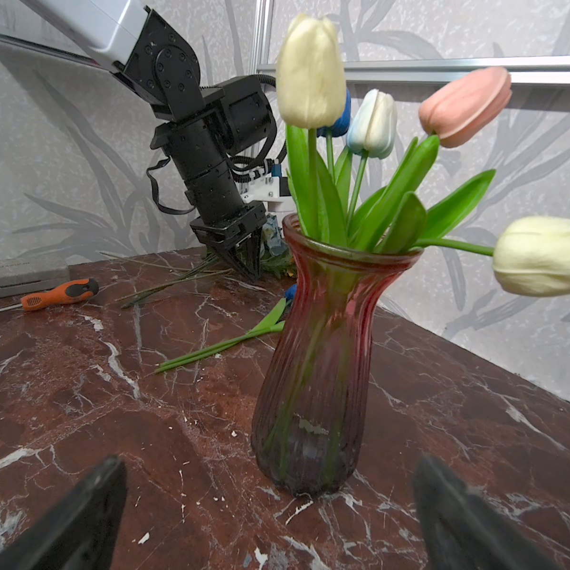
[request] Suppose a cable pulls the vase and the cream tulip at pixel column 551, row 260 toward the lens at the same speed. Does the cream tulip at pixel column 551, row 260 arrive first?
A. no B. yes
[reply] B. yes
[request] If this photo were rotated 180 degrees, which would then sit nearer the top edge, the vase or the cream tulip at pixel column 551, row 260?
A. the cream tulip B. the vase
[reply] B. the vase
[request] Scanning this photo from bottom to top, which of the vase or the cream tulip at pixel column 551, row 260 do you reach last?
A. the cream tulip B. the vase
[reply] A. the cream tulip
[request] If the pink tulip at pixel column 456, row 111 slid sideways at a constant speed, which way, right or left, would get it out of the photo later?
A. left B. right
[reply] A. left
